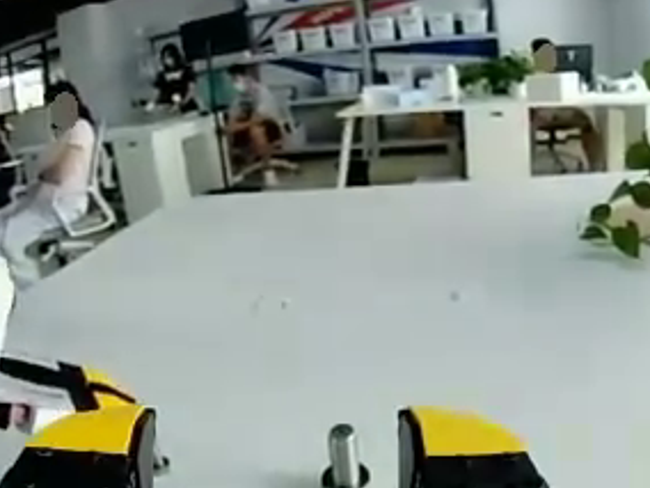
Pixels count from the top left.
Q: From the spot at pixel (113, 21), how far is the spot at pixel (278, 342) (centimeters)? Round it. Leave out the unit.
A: 501
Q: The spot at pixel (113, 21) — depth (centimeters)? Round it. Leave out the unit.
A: 435
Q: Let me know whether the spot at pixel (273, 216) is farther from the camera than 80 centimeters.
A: yes
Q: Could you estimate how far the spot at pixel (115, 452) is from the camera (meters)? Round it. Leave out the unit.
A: 0.08
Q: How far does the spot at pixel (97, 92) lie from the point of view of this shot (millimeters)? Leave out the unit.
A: 4471
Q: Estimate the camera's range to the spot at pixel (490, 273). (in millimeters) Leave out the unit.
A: 669
